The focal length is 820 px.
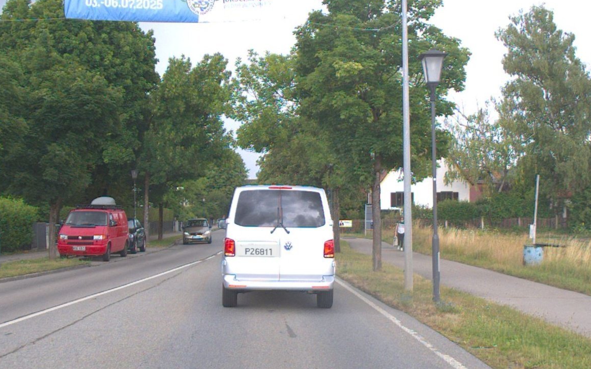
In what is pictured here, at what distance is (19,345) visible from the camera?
31.2 ft

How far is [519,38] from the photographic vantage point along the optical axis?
6499 cm

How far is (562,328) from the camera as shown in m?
10.8

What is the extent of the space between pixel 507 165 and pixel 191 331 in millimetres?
56466

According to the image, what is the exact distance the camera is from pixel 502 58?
6531 centimetres

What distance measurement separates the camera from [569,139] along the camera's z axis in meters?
61.9

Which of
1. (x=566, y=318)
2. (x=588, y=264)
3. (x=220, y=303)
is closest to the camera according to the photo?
(x=566, y=318)

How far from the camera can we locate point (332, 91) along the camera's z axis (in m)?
22.5

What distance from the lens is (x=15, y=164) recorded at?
2508 cm

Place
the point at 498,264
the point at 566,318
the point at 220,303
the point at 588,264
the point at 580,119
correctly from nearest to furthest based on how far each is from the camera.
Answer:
the point at 566,318, the point at 220,303, the point at 588,264, the point at 498,264, the point at 580,119

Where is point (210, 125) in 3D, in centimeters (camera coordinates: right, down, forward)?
(-503, -336, 4896)

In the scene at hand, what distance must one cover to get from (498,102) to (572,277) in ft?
152

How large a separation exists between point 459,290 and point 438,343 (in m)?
7.04

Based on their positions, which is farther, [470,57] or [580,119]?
[580,119]

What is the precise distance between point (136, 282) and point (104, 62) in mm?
25634

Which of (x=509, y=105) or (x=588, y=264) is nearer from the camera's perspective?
(x=588, y=264)

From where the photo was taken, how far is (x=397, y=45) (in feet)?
67.6

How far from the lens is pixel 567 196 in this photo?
69.6 metres

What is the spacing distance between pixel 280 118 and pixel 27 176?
1027 centimetres

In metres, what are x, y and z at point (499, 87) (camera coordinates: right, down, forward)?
(17.27, -7.85, 69.93)

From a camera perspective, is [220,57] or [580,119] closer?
[220,57]

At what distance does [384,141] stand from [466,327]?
10220 millimetres

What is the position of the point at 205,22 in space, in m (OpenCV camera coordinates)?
(-1.83, -3.13, 16.78)
